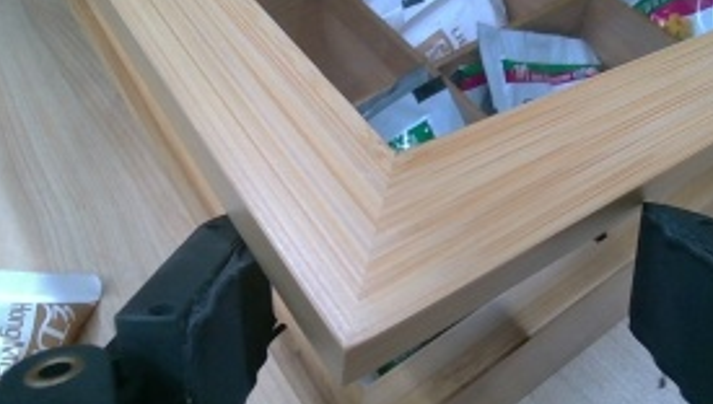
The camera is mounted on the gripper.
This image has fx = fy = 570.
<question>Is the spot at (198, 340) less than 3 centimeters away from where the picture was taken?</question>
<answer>No.</answer>
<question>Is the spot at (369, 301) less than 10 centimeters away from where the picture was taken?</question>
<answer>Yes.</answer>
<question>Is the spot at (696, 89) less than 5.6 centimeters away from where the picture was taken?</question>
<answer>No.</answer>
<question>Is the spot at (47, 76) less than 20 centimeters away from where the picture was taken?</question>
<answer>No.</answer>
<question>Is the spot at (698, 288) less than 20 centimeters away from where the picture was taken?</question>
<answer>Yes.</answer>
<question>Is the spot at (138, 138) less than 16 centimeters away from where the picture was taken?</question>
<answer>No.</answer>
